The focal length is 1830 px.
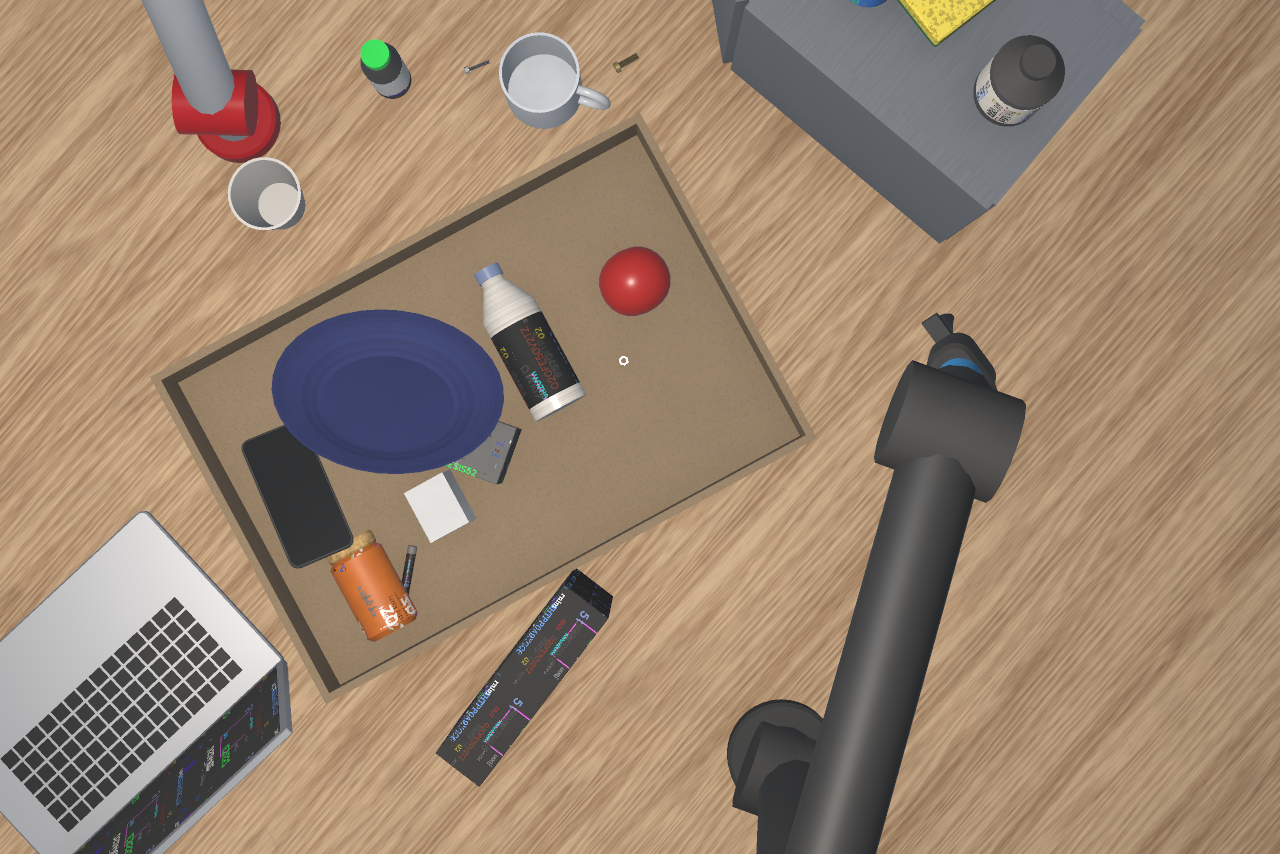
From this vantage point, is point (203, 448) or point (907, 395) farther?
point (203, 448)

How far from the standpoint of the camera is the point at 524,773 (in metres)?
2.040

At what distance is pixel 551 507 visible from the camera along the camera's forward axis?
6.698 feet

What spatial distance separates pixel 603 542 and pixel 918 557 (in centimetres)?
59.7

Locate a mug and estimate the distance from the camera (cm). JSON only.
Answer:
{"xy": [545, 81], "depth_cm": 204.8}

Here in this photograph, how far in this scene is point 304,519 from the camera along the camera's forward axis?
1.965 metres

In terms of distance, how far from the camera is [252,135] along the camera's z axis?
6.368 ft

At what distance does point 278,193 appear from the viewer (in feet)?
6.713

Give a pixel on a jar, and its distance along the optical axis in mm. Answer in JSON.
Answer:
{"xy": [372, 587], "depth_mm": 1970}

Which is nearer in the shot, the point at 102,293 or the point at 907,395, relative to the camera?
the point at 907,395

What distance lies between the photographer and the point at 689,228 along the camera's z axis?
202.3 centimetres

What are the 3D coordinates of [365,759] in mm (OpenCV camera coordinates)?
(-306, 370, 2040)

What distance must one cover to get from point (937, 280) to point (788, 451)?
26.8 cm

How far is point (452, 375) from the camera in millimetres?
1971

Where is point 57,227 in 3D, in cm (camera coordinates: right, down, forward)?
(-65.2, -22.3, 205.0)

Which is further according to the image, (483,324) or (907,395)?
(483,324)

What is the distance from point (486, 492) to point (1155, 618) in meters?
0.759

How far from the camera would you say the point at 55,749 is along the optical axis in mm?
2028

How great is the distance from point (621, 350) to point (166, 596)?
0.574m
